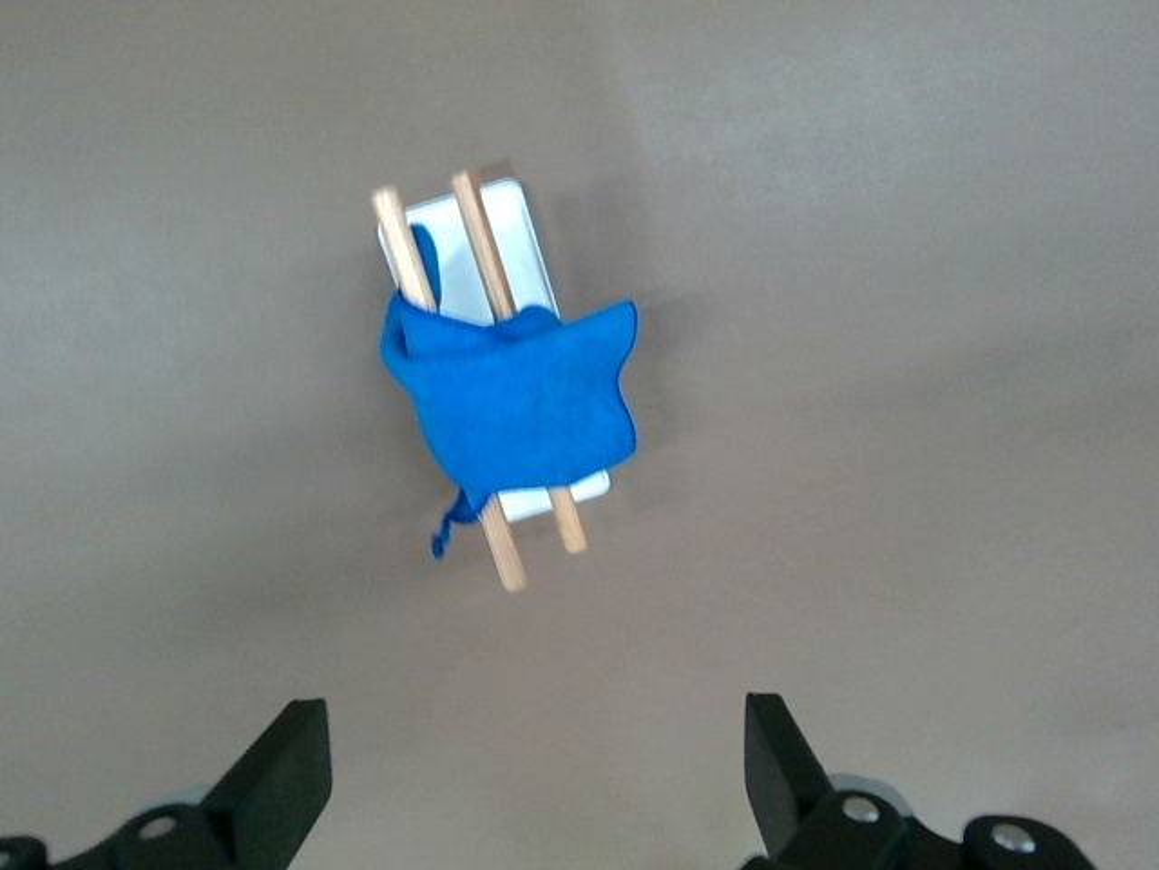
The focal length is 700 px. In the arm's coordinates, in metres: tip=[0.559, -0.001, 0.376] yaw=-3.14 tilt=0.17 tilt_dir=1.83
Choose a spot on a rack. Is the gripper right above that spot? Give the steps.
Rack: pixel (517, 225)
Spot straight below the gripper: (547, 437)
Offset right in the picture ≈ -0.020 m
Offset up in the picture ≈ 0.127 m
Picture right, in the arm's axes = (cos(yaw), sin(yaw)) = (cos(-3.14), sin(-3.14)) = (-1.000, -0.002)
Picture up, in the arm's axes = (-sin(yaw), cos(yaw)) = (0.002, -1.000)
Move = offset right · picture right + offset up · picture up = -0.020 · (-1.000, -0.002) + 0.127 · (0.002, -1.000) = (0.020, -0.127) m
Target = tip + move = (0.559, -0.001) + (0.020, -0.127) = (0.579, -0.128) m
Length of the move = √(0.020² + (-0.127)²) = 0.129 m
Lined up (within 0.02 m)? 0.129 ≥ 0.02, so no
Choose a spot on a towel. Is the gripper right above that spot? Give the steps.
Towel: pixel (517, 405)
Spot straight below the gripper: (547, 437)
Offset right in the picture ≈ -0.017 m
Offset up in the picture ≈ 0.022 m
Picture right, in the arm's axes = (cos(yaw), sin(yaw)) = (cos(-3.14), sin(-3.14)) = (-1.000, -0.002)
Picture up, in the arm's axes = (-sin(yaw), cos(yaw)) = (0.002, -1.000)
Move = offset right · picture right + offset up · picture up = -0.017 · (-1.000, -0.002) + 0.022 · (0.002, -1.000) = (0.017, -0.022) m
Target = tip + move = (0.559, -0.001) + (0.017, -0.022) = (0.576, -0.023) m
Length of the move = √(0.017² + (-0.022)²) = 0.028 m
Lined up (within 0.02 m)? 0.028 ≥ 0.02, so no
